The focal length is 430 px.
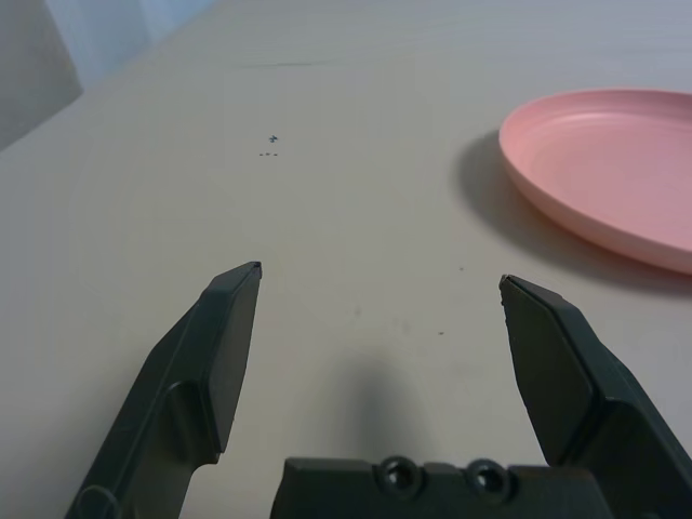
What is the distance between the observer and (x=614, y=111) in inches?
12.17

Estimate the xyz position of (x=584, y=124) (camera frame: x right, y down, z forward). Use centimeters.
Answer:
(17.1, -9.8, 30.6)

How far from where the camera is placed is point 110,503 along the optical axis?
0.062 metres

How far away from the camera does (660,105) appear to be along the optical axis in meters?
0.302

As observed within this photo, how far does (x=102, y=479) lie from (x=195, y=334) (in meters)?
0.032

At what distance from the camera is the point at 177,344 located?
8.7 centimetres

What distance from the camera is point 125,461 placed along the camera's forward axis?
0.065 metres

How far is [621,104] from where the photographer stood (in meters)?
0.308

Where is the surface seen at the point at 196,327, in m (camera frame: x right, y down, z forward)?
(-0.032, 0.014, 0.091)

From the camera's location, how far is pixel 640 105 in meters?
0.306

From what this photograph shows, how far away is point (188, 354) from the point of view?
8.5 cm

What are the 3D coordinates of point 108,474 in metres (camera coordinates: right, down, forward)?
(-0.035, 0.032, 0.063)

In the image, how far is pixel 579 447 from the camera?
0.085 metres

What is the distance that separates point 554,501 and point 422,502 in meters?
0.018
